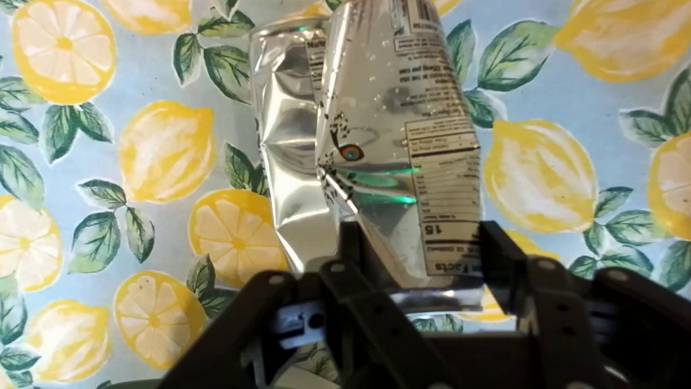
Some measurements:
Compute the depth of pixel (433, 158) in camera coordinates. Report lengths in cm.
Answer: Roughly 15.6 centimeters
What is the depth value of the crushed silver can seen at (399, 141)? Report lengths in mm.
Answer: Roughly 159 millimeters
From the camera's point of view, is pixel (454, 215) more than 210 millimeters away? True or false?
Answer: False
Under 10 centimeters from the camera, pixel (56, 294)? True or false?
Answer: False
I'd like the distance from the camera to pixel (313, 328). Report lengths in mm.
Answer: Roughly 118 millimeters
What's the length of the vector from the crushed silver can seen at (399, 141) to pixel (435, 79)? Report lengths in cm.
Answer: Roughly 3.0 centimeters
